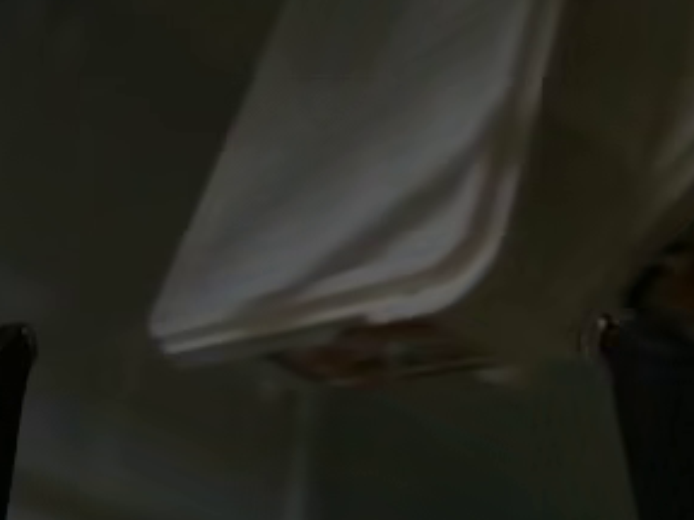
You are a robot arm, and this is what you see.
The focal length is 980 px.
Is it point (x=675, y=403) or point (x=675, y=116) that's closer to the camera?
Point (x=675, y=403)
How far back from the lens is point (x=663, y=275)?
24.3cm
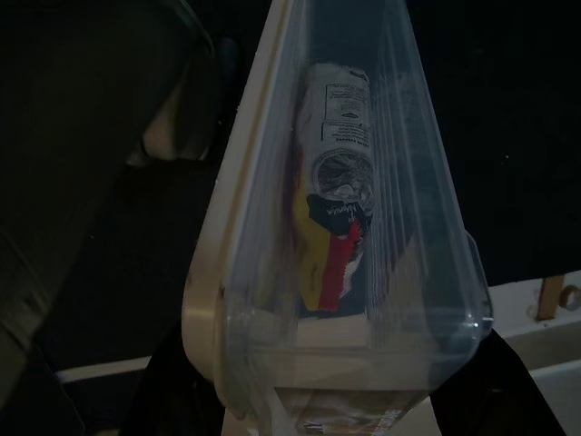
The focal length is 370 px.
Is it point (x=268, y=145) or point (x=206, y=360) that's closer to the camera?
Point (x=206, y=360)
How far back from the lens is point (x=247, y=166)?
9.1cm
